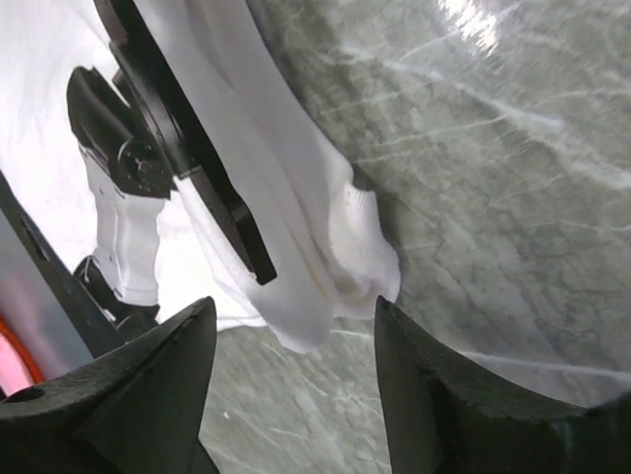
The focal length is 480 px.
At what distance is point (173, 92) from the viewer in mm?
137

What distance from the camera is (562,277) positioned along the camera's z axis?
0.451 ft

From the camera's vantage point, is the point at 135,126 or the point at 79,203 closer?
the point at 135,126

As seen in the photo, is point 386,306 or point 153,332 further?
point 386,306

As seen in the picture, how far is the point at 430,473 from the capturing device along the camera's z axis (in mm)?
76

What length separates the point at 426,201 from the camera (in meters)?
0.158

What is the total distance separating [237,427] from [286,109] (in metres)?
0.231

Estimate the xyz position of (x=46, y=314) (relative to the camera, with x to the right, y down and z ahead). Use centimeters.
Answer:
(-30.4, 8.8, 52.8)

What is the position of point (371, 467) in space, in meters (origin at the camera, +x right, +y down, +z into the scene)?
(0.028, 0.117, 0.237)

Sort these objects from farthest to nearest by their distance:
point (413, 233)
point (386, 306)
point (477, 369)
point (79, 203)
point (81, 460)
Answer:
1. point (79, 203)
2. point (413, 233)
3. point (386, 306)
4. point (477, 369)
5. point (81, 460)

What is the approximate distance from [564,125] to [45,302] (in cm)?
54.0

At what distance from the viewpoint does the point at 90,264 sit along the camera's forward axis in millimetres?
274

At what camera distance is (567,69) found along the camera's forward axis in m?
0.118

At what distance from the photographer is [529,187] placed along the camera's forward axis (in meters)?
0.134

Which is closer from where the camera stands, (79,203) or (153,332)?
(153,332)

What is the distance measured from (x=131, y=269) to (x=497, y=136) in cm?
20.0

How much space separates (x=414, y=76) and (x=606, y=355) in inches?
3.92

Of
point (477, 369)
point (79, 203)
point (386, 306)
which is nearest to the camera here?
point (477, 369)

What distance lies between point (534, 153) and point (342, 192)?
63 mm

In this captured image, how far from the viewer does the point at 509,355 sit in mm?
159

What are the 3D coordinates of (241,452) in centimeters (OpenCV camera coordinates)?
(-5.3, 15.4, 33.3)

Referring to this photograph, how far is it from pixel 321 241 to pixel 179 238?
76mm

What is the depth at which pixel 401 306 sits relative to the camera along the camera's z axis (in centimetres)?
18.2
